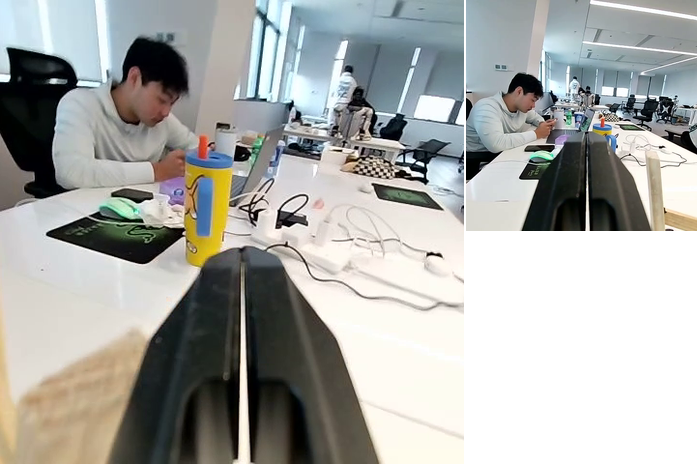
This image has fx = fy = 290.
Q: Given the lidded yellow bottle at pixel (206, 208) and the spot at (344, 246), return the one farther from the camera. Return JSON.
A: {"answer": "spot at (344, 246)"}
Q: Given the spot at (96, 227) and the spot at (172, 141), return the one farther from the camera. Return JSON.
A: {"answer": "spot at (172, 141)"}
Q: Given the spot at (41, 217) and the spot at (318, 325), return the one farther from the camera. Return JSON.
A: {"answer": "spot at (41, 217)"}
